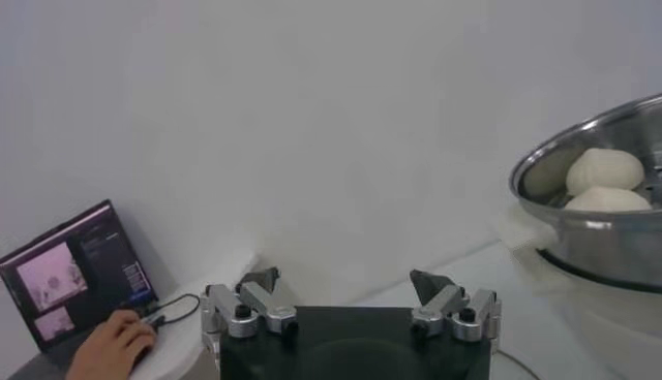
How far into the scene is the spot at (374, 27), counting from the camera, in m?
0.631
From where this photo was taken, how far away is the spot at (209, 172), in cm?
72.7
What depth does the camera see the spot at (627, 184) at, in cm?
39.7
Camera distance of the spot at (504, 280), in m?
0.596
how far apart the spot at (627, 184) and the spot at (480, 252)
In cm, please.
33.6
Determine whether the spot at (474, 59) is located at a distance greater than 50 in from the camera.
no
